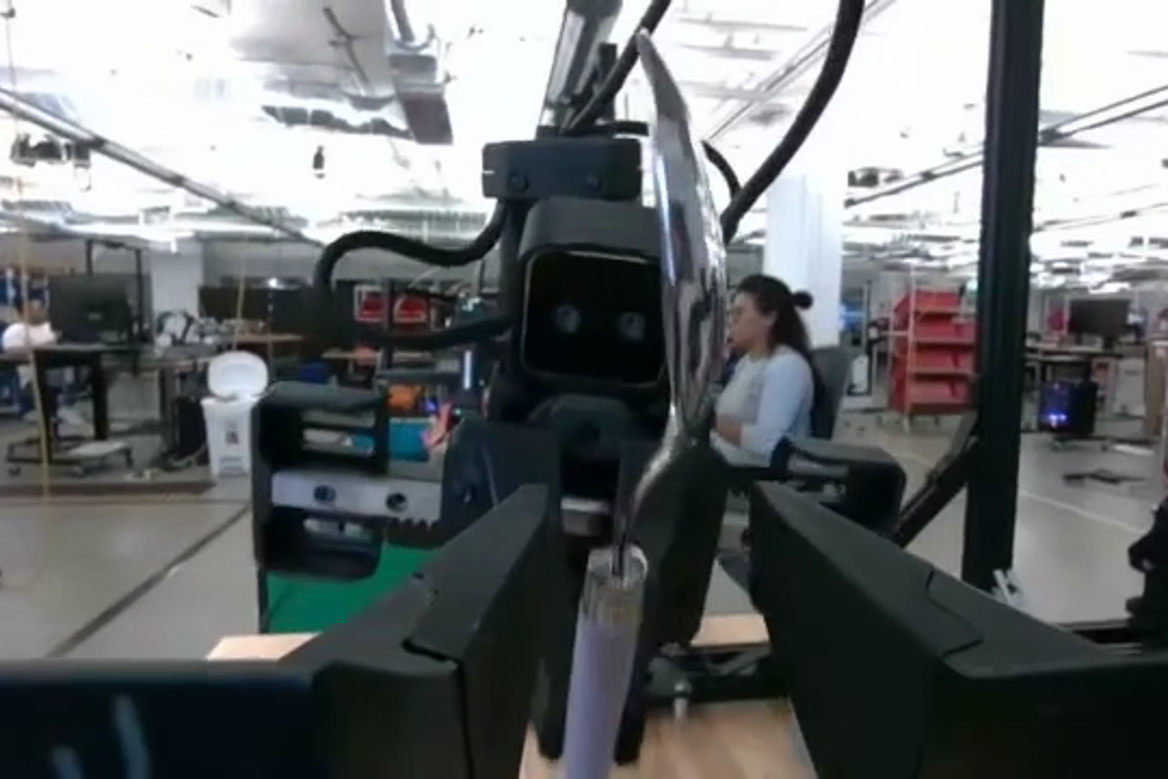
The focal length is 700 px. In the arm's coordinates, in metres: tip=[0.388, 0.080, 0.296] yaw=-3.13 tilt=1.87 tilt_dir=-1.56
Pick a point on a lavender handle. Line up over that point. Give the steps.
Lavender handle: pixel (611, 604)
Spot straight below the gripper: (657, 517)
Error right in the image ≈ -0.007 m
Error up in the image ≈ 0.025 m, after correcting for the viewing angle (in raw pixels, the point is below the landing spot)
Image right, in the arm's axes = (cos(yaw), sin(yaw)) = (cos(-3.13), sin(-3.13)) = (-1.000, -0.012)
Image up, in the arm's axes = (-sin(yaw), cos(yaw)) = (0.012, -1.000)
Move = error right × image right + error up × image up = -0.007 × (-1.000, -0.012) + 0.025 × (0.012, -1.000) = (0.007, -0.025) m
Target = tip + move = (0.388, 0.080) + (0.007, -0.025) = (0.395, 0.055) m
Length of the move = √(0.007² + (-0.025)²) = 0.026 m
Lined up already (within 0.02 m)? 0.026 ≥ 0.02, so no
